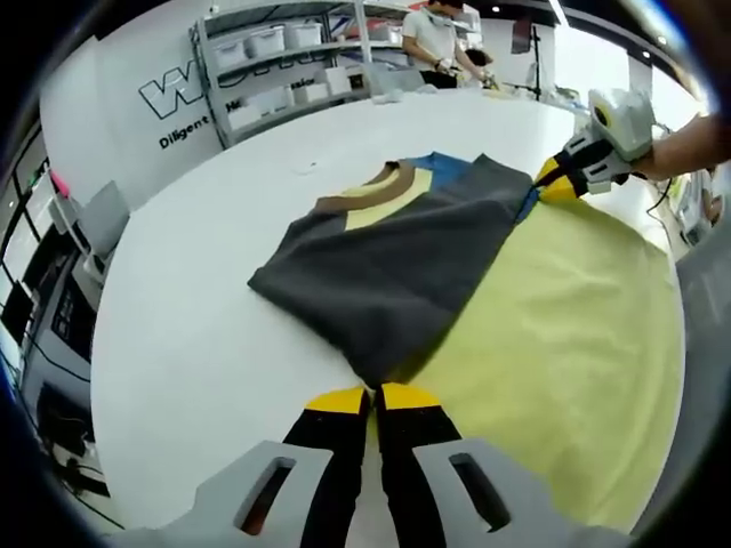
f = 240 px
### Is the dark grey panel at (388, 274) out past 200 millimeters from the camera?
No

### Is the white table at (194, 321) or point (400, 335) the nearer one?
Point (400, 335)

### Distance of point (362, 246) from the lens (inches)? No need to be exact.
8 inches

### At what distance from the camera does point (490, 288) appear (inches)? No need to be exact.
6 inches

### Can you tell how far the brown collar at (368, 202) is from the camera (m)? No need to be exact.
0.25 meters

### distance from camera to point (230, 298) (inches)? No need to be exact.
7 inches

